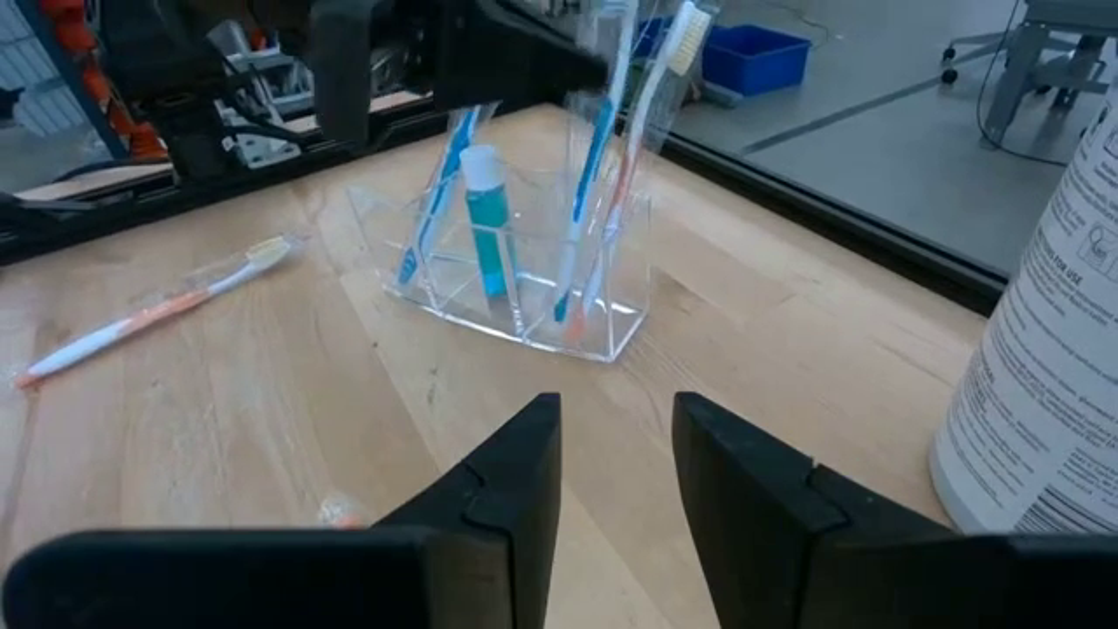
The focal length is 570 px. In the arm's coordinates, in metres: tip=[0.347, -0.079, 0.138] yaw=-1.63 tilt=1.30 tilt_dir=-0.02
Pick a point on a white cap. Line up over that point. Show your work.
White cap: pixel (483, 168)
Where the gripper would land: below the image
Gap right in the image ≈ -0.062 m
Gap up in the image ≈ 0.231 m
Image right, in the arm's axes = (cos(yaw), sin(yaw)) = (cos(-1.63), sin(-1.63)) = (-0.059, -0.998)
Image up, in the arm's axes = (-sin(yaw), cos(yaw)) = (0.998, -0.059)
Move = gap right × image right + gap up × image up = -0.062 × (-0.059, -0.998) + 0.231 × (0.998, -0.059) = (0.234, 0.048) m
New position = tip + move = (0.347, -0.079) + (0.234, 0.048) = (0.581, -0.031) m
Distance to move = √(0.234² + 0.048²) = 0.239 m
Lined up before moving (within 0.02 m)? 0.239 ≥ 0.02, so no
